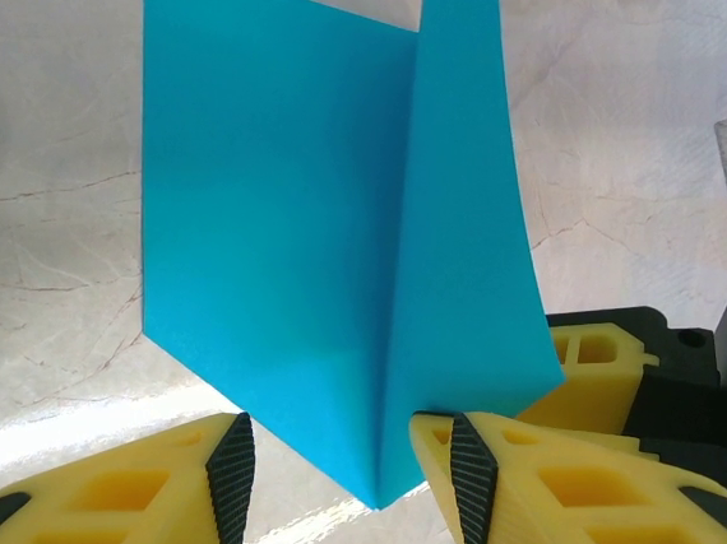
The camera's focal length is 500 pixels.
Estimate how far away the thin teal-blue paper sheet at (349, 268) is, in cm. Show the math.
Actual span ≈ 17.9 cm
Edge pixels: (340, 11), (358, 497)
Span in the image = √((358 - 340)² + (497 - 11)²) = 486 px
Depth = focal length · actual span / span in the image = 500 · 17.9 / 486 = 18.4 cm
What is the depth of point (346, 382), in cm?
18.3
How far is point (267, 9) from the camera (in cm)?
14.1
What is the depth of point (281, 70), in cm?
14.7
